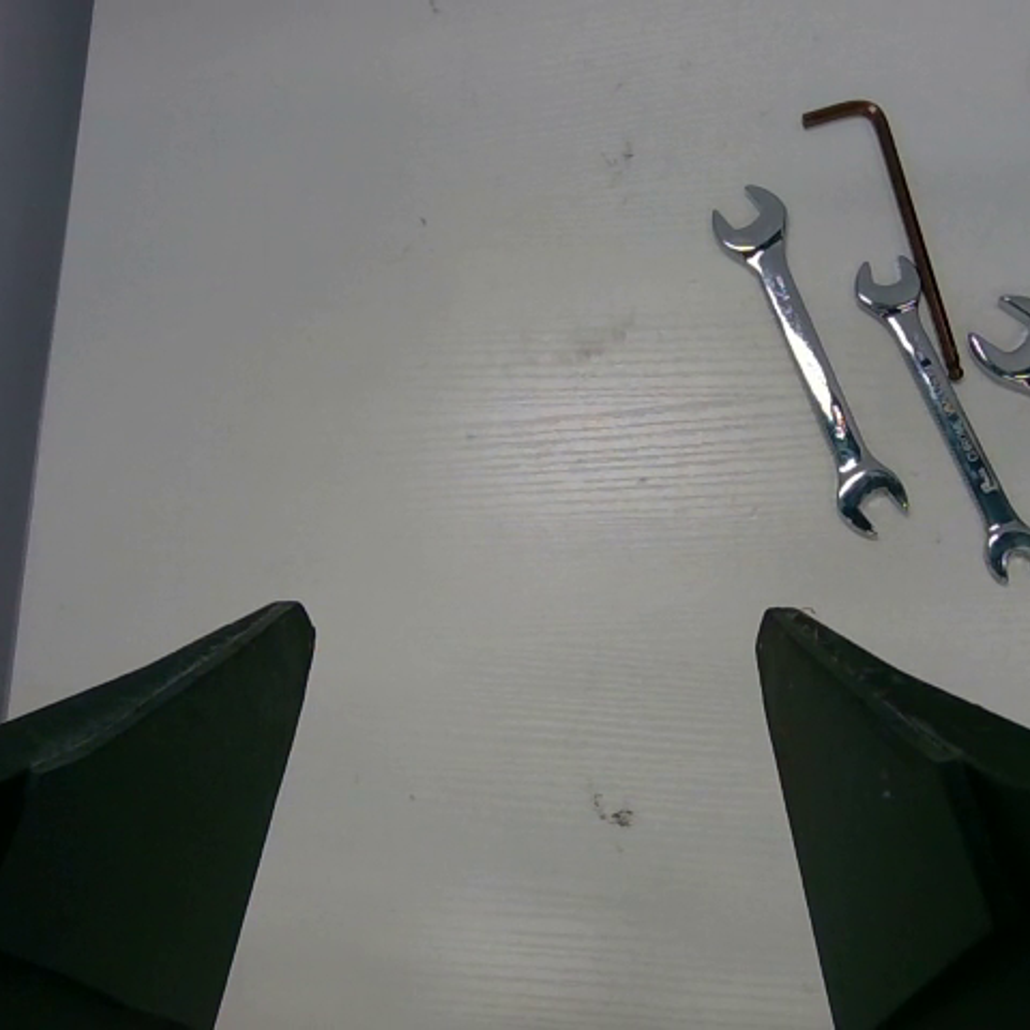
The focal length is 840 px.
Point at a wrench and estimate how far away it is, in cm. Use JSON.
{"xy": [893, 301], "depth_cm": 32.3}
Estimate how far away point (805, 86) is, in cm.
34.8
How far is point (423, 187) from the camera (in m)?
0.38
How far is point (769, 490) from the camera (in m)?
0.32
